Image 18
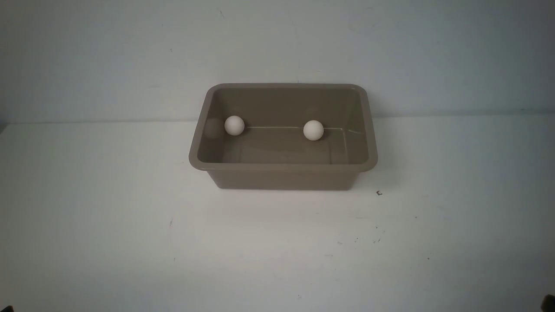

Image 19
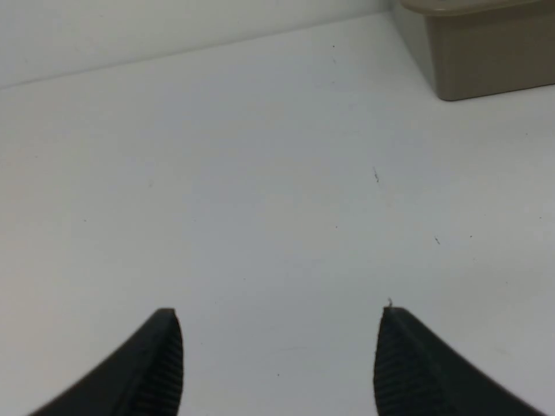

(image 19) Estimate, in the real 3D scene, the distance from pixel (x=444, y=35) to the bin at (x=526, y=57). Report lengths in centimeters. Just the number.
7.1

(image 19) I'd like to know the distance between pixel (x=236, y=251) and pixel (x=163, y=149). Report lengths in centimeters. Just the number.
13.7

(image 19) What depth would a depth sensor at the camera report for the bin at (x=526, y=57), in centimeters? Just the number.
38.2

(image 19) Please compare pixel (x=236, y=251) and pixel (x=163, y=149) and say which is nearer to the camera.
pixel (x=236, y=251)

